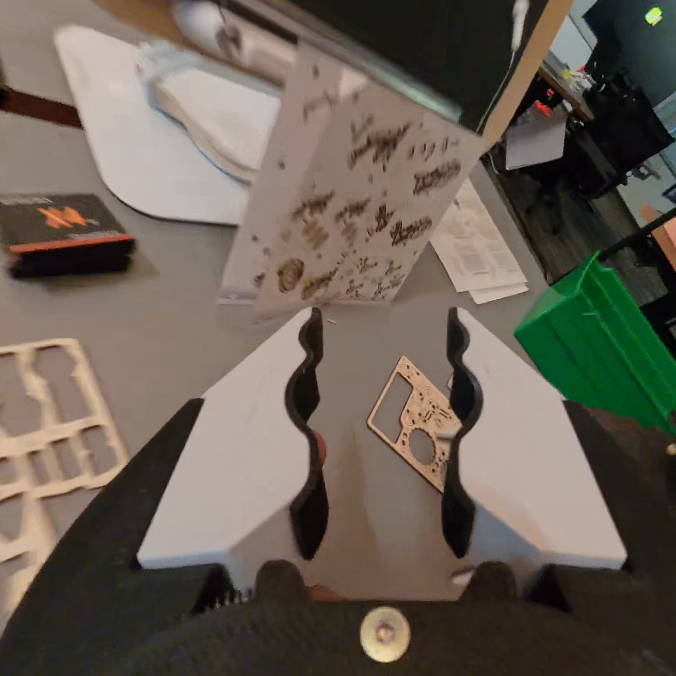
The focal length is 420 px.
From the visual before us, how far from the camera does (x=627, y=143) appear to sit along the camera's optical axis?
2652mm

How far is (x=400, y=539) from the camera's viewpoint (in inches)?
11.50

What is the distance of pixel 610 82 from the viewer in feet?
9.586

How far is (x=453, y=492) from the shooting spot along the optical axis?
7.4cm

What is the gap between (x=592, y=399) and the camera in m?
0.494

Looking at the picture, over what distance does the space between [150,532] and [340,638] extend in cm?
3.6

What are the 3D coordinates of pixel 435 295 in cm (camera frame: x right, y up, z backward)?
(11.7, 4.7, -46.6)

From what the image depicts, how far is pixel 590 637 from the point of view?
0.148 feet

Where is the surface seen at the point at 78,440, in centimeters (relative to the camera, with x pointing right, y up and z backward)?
(-12.2, -5.1, -21.8)

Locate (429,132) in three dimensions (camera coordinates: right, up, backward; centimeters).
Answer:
(6.6, 14.1, -28.6)

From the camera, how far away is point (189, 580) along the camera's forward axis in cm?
6.2

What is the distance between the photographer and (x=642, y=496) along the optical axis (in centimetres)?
6.4

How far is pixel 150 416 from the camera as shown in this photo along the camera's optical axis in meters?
0.245

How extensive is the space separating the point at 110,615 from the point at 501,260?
2.114 feet
